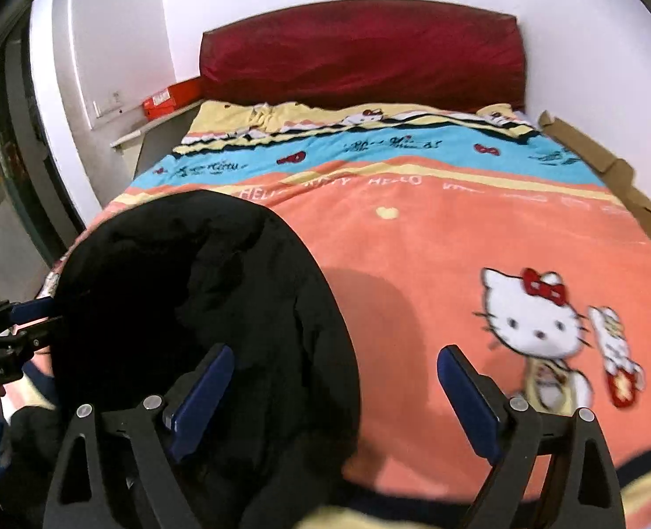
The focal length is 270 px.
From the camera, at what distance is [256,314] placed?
165mm

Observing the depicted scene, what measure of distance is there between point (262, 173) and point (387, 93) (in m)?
0.673

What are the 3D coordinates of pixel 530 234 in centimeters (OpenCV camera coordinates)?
(33.2, -5.1, 35.0)

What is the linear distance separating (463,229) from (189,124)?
4.135ft

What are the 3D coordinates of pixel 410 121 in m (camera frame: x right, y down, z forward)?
(0.264, -0.458, 0.749)

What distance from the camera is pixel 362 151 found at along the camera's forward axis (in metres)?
0.616

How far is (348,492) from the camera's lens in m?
0.154

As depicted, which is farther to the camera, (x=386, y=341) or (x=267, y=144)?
(x=267, y=144)

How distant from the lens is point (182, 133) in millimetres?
1045

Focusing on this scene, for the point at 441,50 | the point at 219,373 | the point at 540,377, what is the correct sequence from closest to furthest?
the point at 219,373 < the point at 540,377 < the point at 441,50

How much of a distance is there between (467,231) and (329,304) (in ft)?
1.041

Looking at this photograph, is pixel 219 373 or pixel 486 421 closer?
pixel 486 421

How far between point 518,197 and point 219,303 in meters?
0.542

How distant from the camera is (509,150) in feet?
1.921

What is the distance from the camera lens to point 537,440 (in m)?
0.043

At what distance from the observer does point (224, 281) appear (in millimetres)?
173

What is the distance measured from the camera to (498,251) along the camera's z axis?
0.335 metres

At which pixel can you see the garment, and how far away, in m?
(176, 288), 0.184 m
